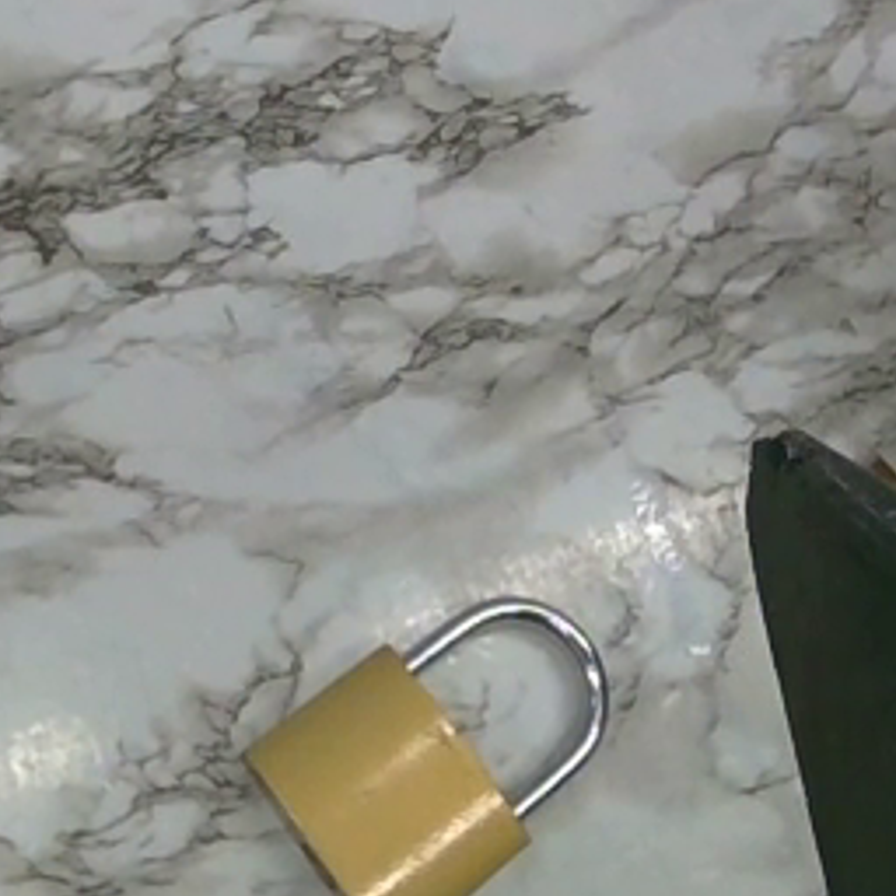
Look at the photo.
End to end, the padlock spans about 0.102 meters.
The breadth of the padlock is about 0.065 meters.
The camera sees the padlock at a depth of 0.365 meters.
